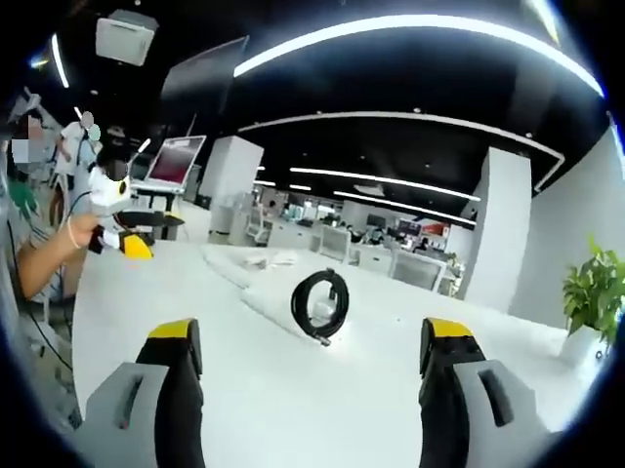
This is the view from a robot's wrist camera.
(1) What distance separates the power strip at (269, 295) from the camera in m?
Solution: Approx. 0.39 meters
(2) From the camera, how far is the monitor at (174, 161) in m?
Solution: Approx. 0.73 meters
(3) Along the viewing direction, how far away is the surface at (368, 178) in m?
Solution: Approx. 4.62 meters
(4) Quick one: the surface at (270, 227) or the surface at (408, 69), which is farther out from the camera?
Solution: The surface at (270, 227)
(5) Tell me how far into the scene the surface at (448, 162) sits, measured from the camera. Measure in m.
Solution: Approx. 3.06 meters
(6) Has the surface at (369, 129) got more than 2 meters of space between it and the camera?
Solution: Yes
(7) How far back from the lens is the surface at (271, 72) in m?
Solution: Approx. 2.32 meters
(8) Depth reading at the surface at (323, 106) in m?
Solution: Approx. 2.91 meters
